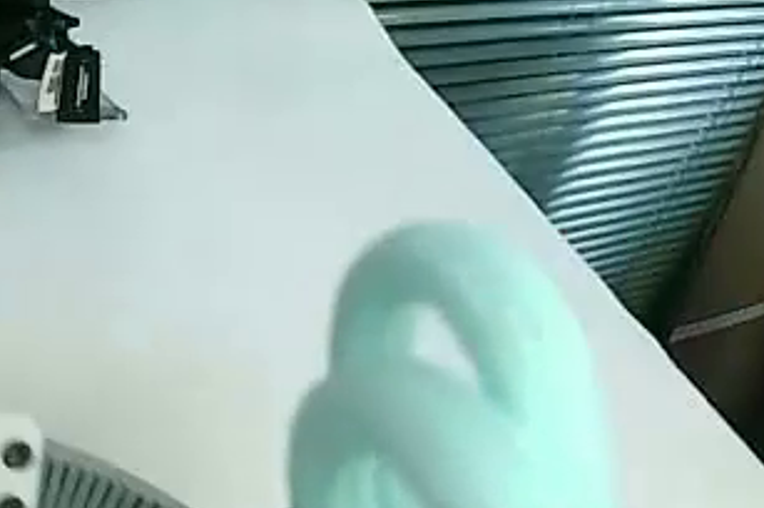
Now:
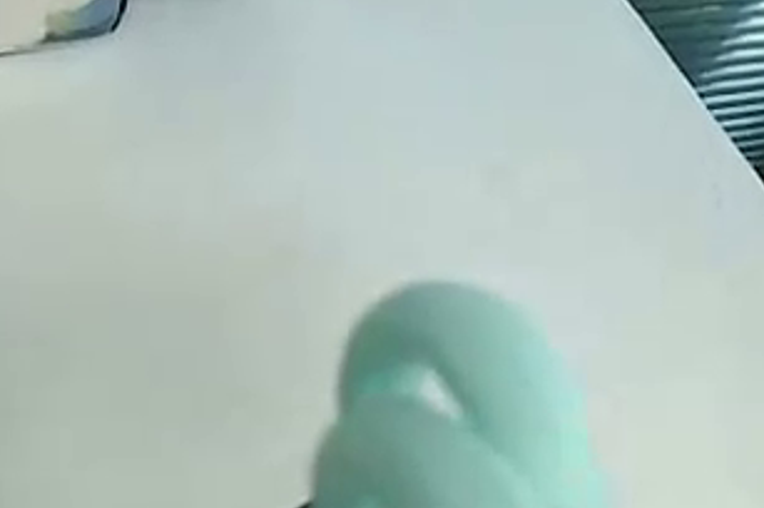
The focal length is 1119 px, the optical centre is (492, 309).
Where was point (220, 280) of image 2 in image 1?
[85, 414]
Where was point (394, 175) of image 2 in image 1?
[253, 301]
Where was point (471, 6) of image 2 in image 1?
[319, 139]
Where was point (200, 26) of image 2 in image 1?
[54, 174]
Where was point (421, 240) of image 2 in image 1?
[284, 360]
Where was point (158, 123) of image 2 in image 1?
[16, 268]
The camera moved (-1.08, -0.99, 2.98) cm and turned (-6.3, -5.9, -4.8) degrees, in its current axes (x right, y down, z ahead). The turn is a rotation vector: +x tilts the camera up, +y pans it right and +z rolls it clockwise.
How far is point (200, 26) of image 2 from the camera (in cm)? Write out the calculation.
In image 1: (54, 174)
Lens distortion: small
Without the rotation = (54, 174) rotated by (6.3, 5.9, 4.8) degrees = (192, 22)
Disparity in x = 192 − 200 = -8 px, too small to triangulate
Estimated depth ≈ 56.4 cm
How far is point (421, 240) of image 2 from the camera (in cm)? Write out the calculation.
In image 1: (284, 360)
Lens distortion: small
Without the rotation = (284, 360) rotated by (6.3, 5.9, 4.8) degrees = (403, 224)
Disparity in x = 403 − 421 = -18 px
Pixels from centre = 403 − 492 = -89 px
Depth = (focal length × move right − pixels from centre × move ahead) / disparity = (1119 × (-1.08) − (-89) × 2.98) / (-18) = (-1208.52 − (-265.22)) / (-18) = -943.3 / (-18) = 52.4 cm
